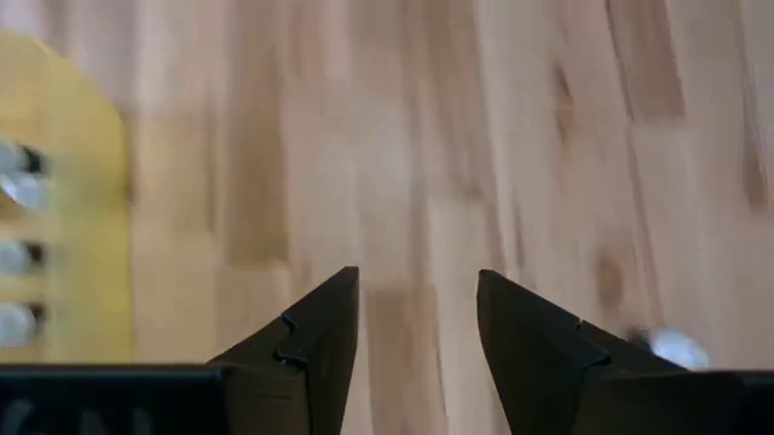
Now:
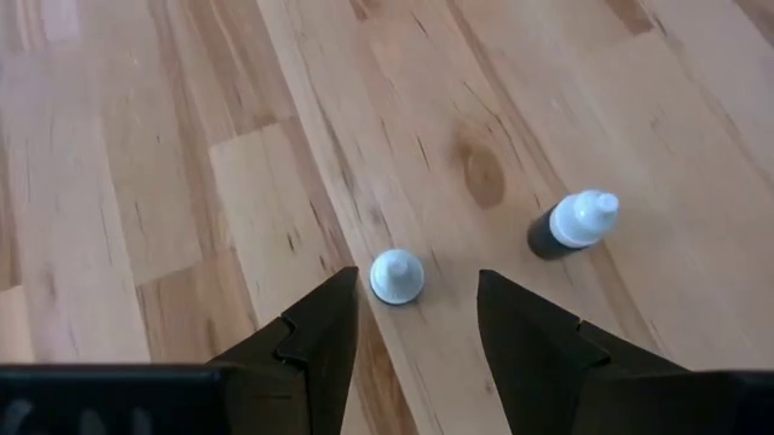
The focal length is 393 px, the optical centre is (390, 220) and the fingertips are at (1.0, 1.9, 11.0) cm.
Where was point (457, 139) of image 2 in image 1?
[601, 254]
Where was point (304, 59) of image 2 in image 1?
[511, 159]
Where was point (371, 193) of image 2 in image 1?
[534, 272]
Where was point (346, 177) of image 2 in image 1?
[520, 255]
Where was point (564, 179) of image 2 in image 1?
[662, 305]
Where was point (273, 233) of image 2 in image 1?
[462, 284]
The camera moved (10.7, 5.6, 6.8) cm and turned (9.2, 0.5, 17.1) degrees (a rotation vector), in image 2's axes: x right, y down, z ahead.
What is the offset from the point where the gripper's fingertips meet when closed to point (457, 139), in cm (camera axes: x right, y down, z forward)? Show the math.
In image 1: (601, 254)
Lens distortion: small
With the camera's turn undone = (601, 254) rotated by (-9.2, -0.5, -17.1) degrees = (610, 253)
Disparity in x = 610 - 457 = 153 px
Pixels from centre = 610 - 390 = 220 px
Depth = (focal length · move right - pixels from centre · move ahead) / disparity = (393 · 10.7 - 220 · 6.8) / 153 = (4205.1 - 1496) / 153 = 2709.1 / 153 = 17.7 cm
Right of the camera = (x - centre x) · depth / focal length = (457 - 390) · 17.7 / 393 = 3.0 cm
Down from the camera = (y - centre y) · depth / focal length = (139 - 220) · 17.7 / 393 = -3.6 cm
Offset = (right, down, depth) - fingertips = (3.0, -3.6, 17.7) - (1.0, 1.9, 11.0) = (2.0, -5.5, 6.7) cm
Between the fingers? no
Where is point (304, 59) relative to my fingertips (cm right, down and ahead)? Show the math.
In image 1: (511, 159)
Lens distortion: small
With the camera's turn undone = (511, 159) rotated by (-9.2, -0.5, -17.1) degrees = (492, 190)
Disparity in x = 492 - 304 = 188 px
Pixels from centre = 492 - 390 = 102 px
Depth = (focal length · move right - pixels from centre · move ahead) / disparity = (393 · 10.7 - 102 · 6.8) / 188 = (4205.1 - 693.6) / 188 = 3511.5 / 188 = 18.7 cm
Right of the camera = (x - centre x) · depth / focal length = (304 - 390) · 18.7 / 393 = -4.1 cm
Down from the camera = (y - centre y) · depth / focal length = (59 - 220) · 18.7 / 393 = -7.7 cm
Offset = (right, down, depth) - fingertips = (-4.1, -7.7, 18.7) - (1.0, 1.9, 11.0) = (-5.1, -9.6, 7.7) cm
Between the fingers? no
